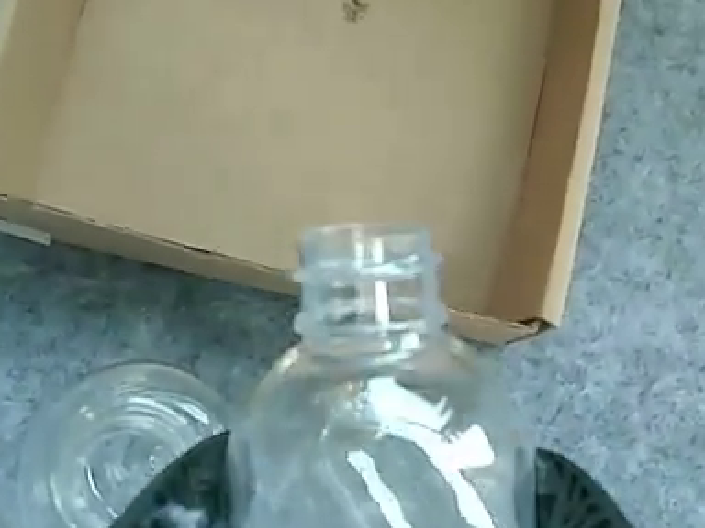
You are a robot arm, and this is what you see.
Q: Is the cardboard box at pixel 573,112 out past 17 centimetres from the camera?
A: yep
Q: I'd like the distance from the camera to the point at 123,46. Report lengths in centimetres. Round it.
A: 25 centimetres
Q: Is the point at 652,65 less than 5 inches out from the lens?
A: nope
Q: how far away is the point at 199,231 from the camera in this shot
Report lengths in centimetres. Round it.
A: 24 centimetres
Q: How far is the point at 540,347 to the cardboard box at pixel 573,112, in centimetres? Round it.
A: 7 centimetres
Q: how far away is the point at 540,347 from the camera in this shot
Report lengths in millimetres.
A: 247 millimetres
